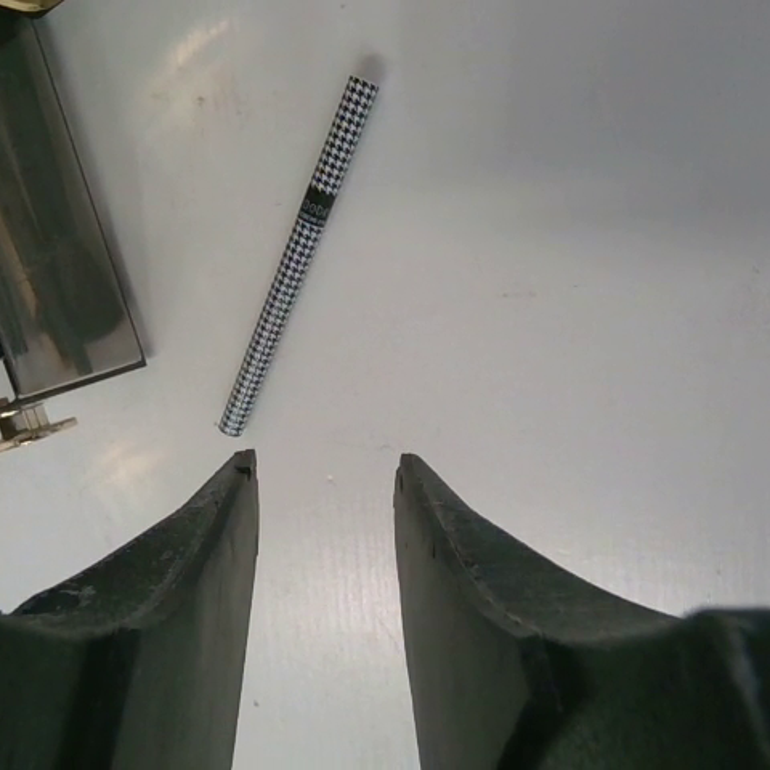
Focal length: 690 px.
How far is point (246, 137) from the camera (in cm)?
23.4
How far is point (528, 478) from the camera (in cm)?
21.5
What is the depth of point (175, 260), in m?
0.258
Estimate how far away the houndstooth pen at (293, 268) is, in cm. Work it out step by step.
Real size ≈ 12.9 cm
Edges: (231, 435), (365, 80)
Size in pixels = √((365 − 231)² + (435 − 80)²) = 379 px
Distance from the camera = focal length × real size ÷ size in pixels = 690 × 12.9 ÷ 379 = 23.5 cm
